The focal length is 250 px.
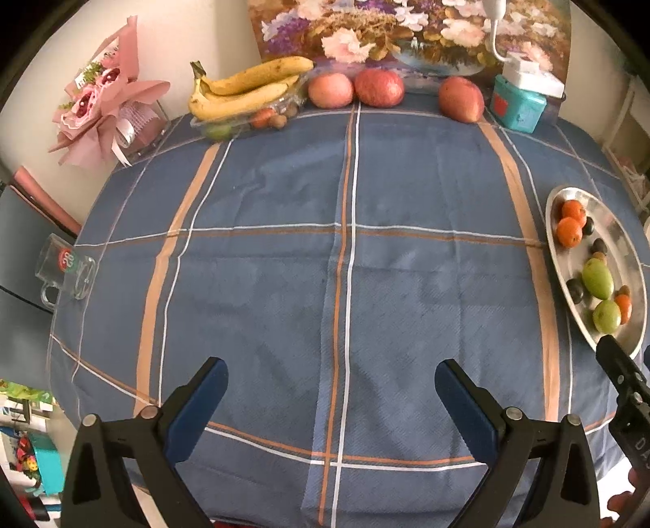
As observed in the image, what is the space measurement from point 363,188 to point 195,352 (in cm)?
24.3

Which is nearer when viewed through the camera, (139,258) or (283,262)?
(283,262)

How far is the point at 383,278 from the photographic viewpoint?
0.701 ft

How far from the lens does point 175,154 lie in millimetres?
360

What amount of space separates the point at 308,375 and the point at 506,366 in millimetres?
172

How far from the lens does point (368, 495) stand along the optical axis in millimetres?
145

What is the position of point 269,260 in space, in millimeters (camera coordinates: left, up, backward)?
(57, 24, -237)

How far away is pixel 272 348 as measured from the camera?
0.205 meters

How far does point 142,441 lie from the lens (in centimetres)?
4.7

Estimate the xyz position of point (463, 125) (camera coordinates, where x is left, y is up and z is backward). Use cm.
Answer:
(-20.2, 23.9, -27.6)

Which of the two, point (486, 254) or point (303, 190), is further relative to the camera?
point (303, 190)

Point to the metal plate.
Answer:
(634, 260)

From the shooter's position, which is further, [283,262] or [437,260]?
[283,262]

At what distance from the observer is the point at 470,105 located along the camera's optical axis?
0.803 feet

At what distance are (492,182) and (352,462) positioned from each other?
323mm

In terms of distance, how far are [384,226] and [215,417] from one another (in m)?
0.241

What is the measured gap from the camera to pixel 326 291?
8.54 inches

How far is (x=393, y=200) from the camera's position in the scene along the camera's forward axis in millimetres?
243
